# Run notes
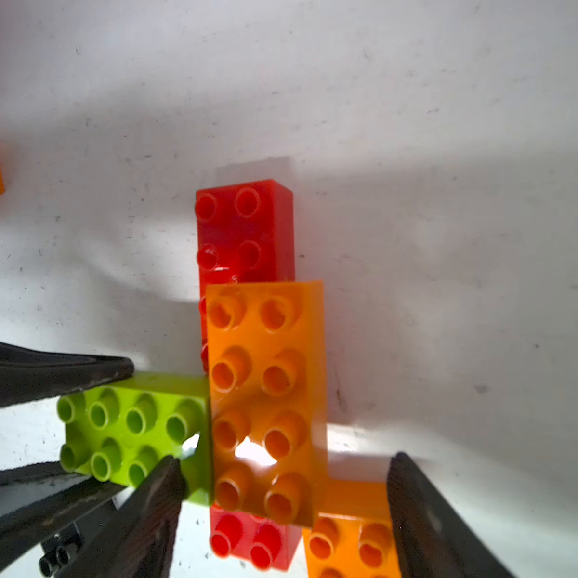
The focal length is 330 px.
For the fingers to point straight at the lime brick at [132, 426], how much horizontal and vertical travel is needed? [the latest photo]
Left: 0.051 m; up: 0.002 m.
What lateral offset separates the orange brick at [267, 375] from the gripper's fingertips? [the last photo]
Left: 0.006 m.
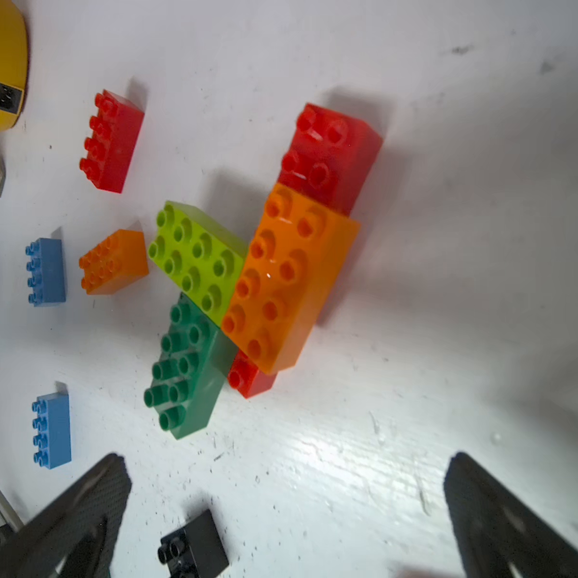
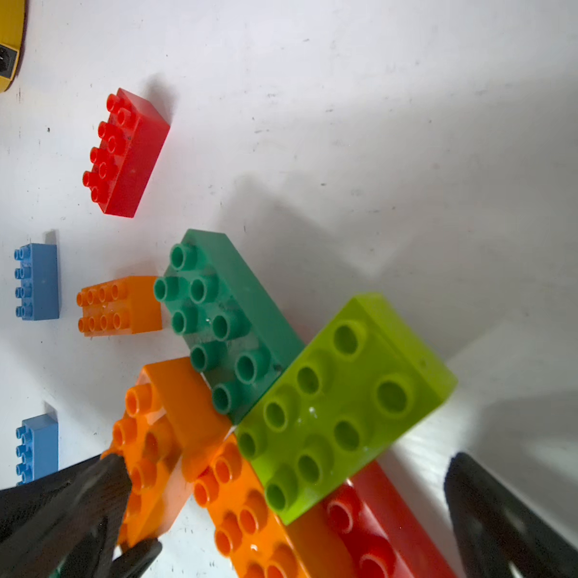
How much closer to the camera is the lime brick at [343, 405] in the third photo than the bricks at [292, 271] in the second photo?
0.034 m.
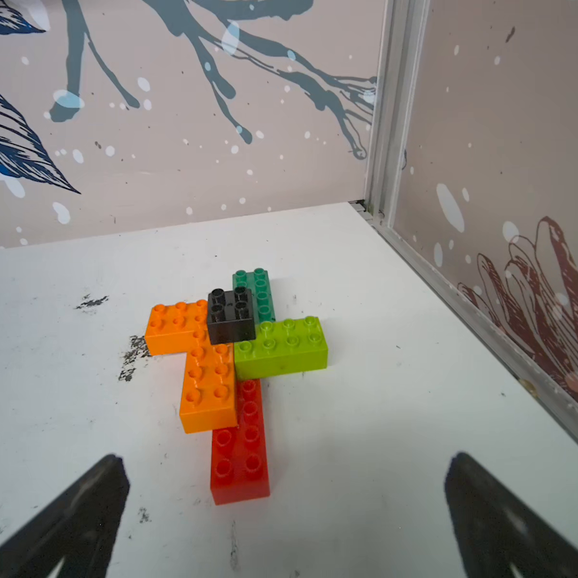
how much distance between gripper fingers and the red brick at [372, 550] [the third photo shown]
0.035 m.
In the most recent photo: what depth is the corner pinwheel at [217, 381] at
0.203 m.
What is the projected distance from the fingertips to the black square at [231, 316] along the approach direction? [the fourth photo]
0.129 m.
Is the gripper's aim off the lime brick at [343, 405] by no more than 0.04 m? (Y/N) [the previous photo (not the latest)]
Y.
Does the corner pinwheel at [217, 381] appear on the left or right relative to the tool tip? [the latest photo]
Left.
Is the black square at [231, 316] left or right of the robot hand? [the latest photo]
Left.
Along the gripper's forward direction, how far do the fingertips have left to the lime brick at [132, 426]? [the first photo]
0.012 m.
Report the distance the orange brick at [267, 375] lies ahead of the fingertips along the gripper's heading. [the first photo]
0.006 m.
